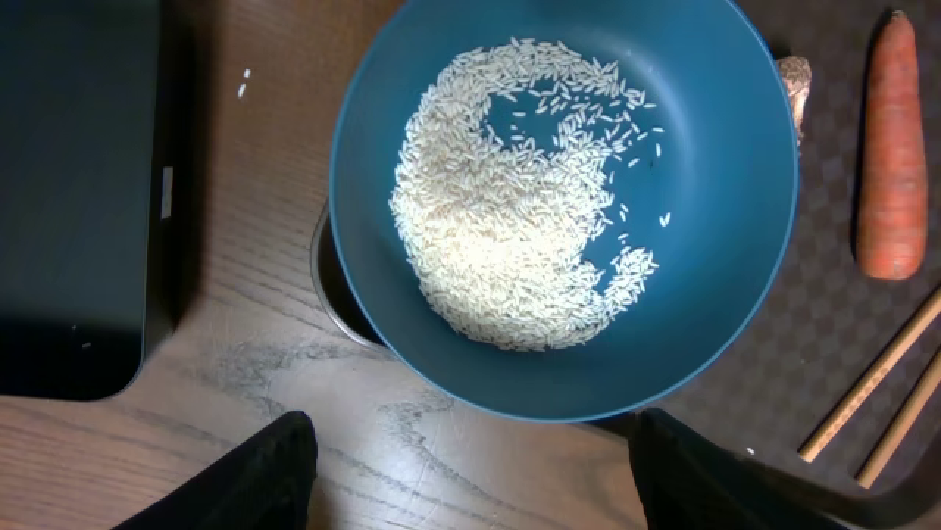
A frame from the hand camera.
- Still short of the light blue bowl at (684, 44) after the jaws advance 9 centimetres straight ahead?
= Yes
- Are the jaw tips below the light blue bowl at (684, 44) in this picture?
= Yes
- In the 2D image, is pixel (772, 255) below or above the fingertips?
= Above
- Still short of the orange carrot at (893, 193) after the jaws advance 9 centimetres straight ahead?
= Yes
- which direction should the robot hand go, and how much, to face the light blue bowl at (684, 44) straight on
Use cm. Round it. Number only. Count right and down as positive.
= [10, -7]
